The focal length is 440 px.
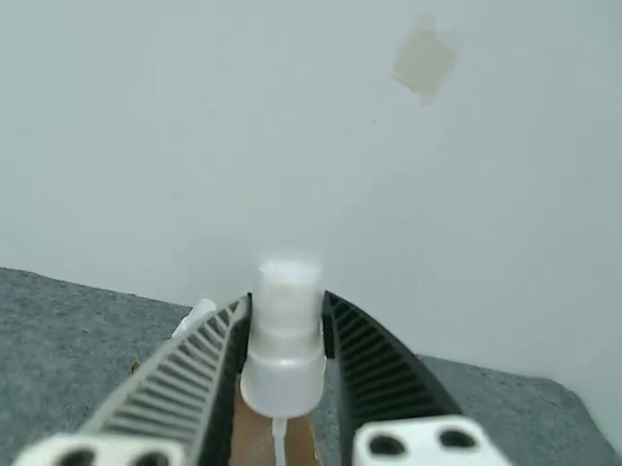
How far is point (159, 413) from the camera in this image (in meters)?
0.082

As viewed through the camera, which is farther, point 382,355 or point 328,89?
point 328,89

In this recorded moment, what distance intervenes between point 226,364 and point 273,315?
0.096 feet

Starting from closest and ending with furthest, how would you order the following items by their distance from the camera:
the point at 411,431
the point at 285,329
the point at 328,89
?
1. the point at 411,431
2. the point at 285,329
3. the point at 328,89

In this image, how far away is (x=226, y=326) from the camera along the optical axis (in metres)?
0.114

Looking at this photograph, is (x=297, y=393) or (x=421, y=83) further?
(x=421, y=83)

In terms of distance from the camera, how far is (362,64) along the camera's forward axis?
0.437 m

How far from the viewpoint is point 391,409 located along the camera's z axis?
85 millimetres

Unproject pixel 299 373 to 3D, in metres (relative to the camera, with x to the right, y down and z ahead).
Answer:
(-0.001, 0.042, 0.130)

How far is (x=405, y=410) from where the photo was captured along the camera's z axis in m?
0.084

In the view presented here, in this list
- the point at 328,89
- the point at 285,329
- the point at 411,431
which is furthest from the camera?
the point at 328,89

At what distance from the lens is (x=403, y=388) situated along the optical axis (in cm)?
8.9

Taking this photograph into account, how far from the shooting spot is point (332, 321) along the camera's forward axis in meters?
0.117

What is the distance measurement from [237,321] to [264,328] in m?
0.013

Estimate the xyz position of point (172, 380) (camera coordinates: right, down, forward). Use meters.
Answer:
(-0.027, 0.030, 0.090)

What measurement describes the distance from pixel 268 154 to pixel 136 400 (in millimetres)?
410

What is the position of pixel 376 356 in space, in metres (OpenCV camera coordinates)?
(0.016, 0.028, 0.099)

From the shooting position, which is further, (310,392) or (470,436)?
(310,392)

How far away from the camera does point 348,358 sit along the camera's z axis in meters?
0.101

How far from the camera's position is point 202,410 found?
3.29 inches
